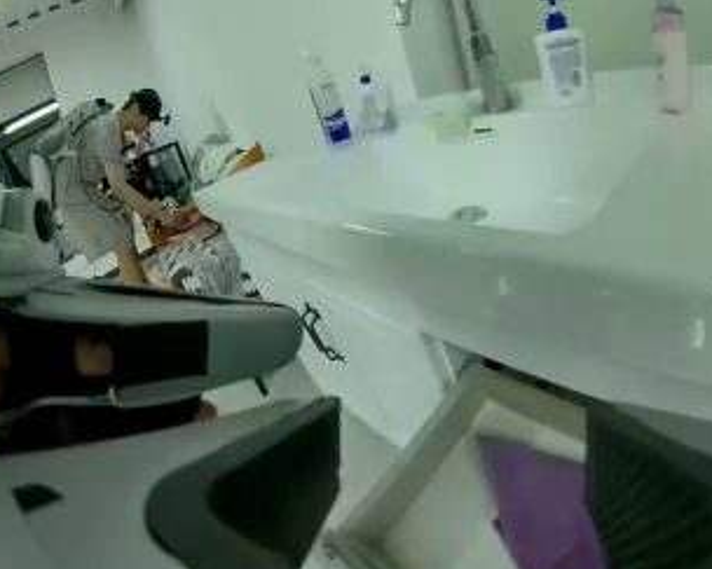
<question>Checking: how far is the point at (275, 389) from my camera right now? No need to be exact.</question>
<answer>1433 mm</answer>
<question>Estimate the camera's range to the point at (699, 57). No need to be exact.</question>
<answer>354 mm</answer>
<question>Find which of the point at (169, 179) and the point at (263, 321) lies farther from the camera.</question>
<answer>the point at (169, 179)</answer>
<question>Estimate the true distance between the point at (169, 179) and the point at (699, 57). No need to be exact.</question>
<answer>4170 mm</answer>
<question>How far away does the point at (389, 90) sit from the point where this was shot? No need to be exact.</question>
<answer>802 mm</answer>
